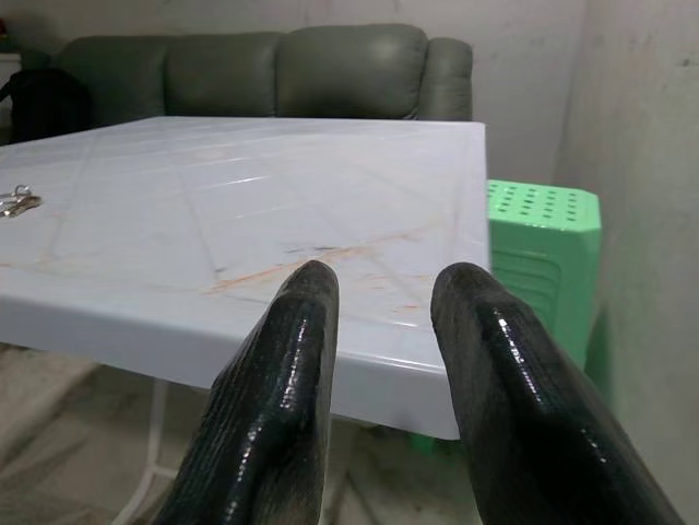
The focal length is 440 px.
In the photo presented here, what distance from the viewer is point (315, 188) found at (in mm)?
456

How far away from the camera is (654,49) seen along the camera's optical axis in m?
0.891

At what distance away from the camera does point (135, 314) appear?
0.234 m

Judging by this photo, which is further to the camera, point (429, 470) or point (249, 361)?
point (429, 470)

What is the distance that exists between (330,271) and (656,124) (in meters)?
0.969

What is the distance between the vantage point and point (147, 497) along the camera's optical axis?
90.4 cm

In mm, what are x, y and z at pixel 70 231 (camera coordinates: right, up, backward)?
(-219, 20, -346)

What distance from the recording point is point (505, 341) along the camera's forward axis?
6.6 cm

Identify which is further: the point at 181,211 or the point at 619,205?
the point at 619,205

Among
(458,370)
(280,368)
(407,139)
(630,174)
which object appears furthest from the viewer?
(630,174)

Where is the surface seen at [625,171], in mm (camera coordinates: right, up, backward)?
(602, 185, -954)

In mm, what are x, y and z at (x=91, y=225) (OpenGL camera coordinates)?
(-208, 25, -356)

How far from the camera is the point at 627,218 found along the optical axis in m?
0.909

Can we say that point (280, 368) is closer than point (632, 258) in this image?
Yes

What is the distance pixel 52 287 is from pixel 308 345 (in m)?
0.258

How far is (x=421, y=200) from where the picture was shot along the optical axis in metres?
0.416

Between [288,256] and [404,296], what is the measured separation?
0.093m

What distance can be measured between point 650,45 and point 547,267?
574 mm

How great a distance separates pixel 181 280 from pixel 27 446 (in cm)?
116.0

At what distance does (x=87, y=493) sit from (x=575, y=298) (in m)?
1.062

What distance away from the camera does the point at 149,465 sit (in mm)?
829

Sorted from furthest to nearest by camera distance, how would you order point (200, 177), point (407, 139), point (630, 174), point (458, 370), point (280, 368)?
point (630, 174) > point (407, 139) > point (200, 177) > point (458, 370) > point (280, 368)

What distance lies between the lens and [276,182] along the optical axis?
0.480 meters
